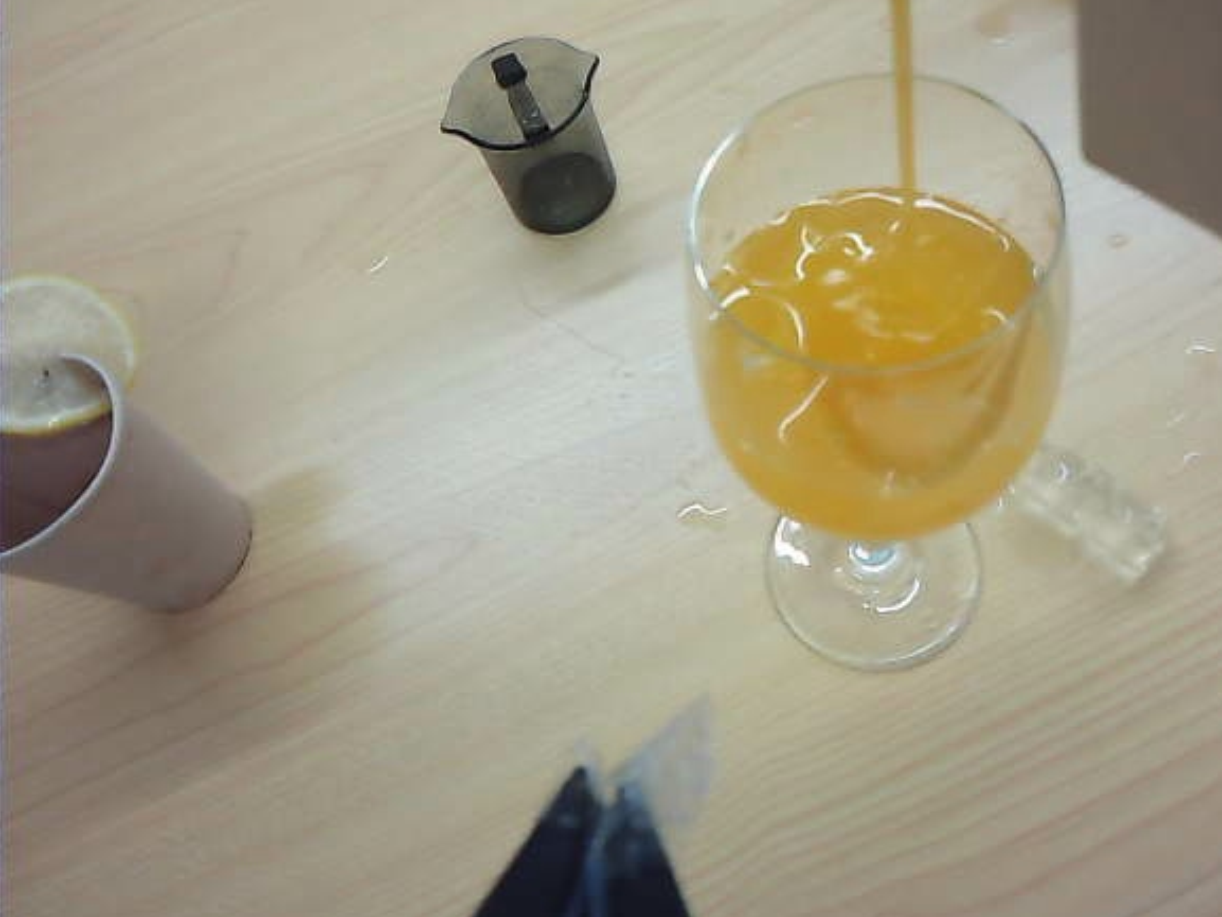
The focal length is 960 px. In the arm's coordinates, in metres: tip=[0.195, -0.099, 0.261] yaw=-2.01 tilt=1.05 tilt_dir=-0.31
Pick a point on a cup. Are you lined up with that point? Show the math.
Cup: at (113, 511)
Where the gripper would land if it went straight down: below the image
Offset right in the image ≈ -0.215 m
Offset up in the image ≈ 0.114 m
Image right, in the arm's axes = (cos(yaw), sin(yaw)) = (cos(-2.01), sin(-2.01)) = (-0.425, -0.905)
Image up, in the arm's axes = (-sin(yaw), cos(yaw)) = (0.905, -0.425)
Move = offset right × image right + offset up × image up = -0.215 × (-0.425, -0.905) + 0.114 × (0.905, -0.425) = (0.195, 0.146) m
New position = tip + move = (0.195, -0.099) + (0.195, 0.146) = (0.390, 0.047) m
Length of the move = √(0.195² + 0.146²) = 0.244 m
Lined up (within 0.02 m)? 0.244 ≥ 0.02, so no
